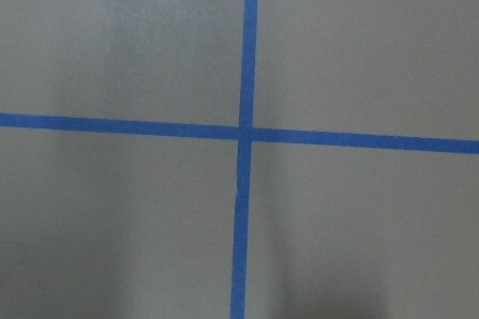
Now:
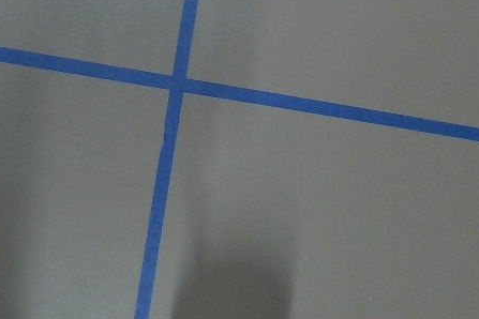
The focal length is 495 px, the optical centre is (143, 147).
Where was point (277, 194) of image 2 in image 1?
[357, 232]
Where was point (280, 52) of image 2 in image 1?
[341, 93]
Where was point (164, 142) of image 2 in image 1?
[238, 191]
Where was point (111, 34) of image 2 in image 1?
[177, 95]
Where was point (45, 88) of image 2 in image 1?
[121, 150]
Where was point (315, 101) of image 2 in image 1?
[384, 136]
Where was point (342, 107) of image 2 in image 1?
[412, 139]
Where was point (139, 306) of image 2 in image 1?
out of view
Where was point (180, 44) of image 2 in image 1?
[243, 96]
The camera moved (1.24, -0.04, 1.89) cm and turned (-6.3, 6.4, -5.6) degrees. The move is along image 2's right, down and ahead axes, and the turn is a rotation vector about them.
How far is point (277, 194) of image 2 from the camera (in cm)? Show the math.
Same point in image 1: (357, 232)
Lens distortion: small
Without the rotation = (357, 232) rotated by (6.3, -6.4, 5.6) degrees = (286, 191)
Parallax in x = 286 - 277 = 9 px, too small to triangulate
Estimated depth ~ 35.7 cm
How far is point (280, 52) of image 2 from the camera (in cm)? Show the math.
Same point in image 1: (341, 93)
Lens distortion: small
Without the rotation = (341, 93) rotated by (6.3, -6.4, 5.6) degrees = (289, 57)
Parallax in x = 289 - 280 = 9 px, too small to triangulate
Estimated depth ~ 35.8 cm
